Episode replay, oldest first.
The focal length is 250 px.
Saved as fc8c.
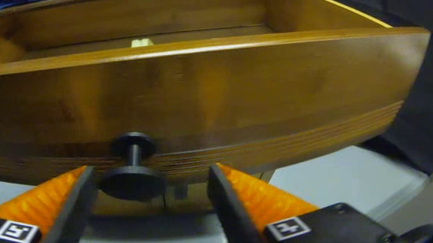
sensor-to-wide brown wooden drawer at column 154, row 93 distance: 138 mm.
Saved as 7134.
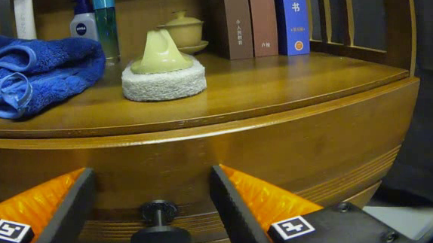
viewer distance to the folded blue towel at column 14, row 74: 151 mm.
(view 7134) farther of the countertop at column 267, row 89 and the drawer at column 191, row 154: The countertop.
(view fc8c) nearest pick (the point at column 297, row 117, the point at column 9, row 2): The point at column 297, row 117.
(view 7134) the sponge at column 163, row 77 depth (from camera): 184 mm.
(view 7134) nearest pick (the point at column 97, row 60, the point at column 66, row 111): The point at column 66, row 111.
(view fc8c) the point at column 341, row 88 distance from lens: 175 mm.
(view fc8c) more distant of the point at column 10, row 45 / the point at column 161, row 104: The point at column 10, row 45.
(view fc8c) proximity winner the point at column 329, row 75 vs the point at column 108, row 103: The point at column 108, row 103.
